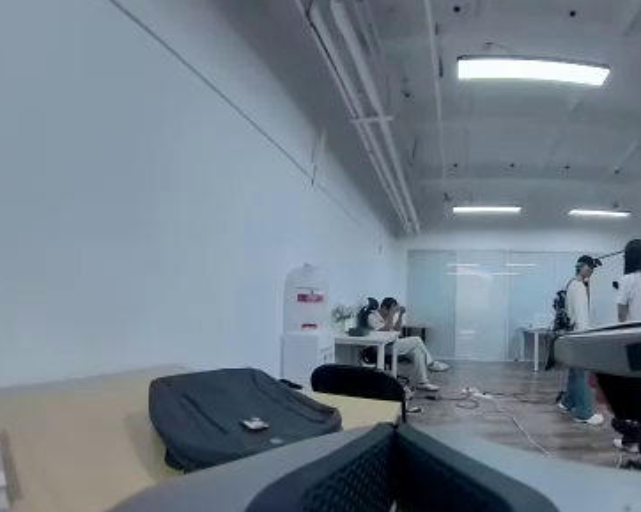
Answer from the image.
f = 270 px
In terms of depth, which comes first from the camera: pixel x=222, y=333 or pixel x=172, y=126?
pixel x=172, y=126
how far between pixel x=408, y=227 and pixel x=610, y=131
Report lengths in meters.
3.38 meters
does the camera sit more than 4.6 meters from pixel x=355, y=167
no
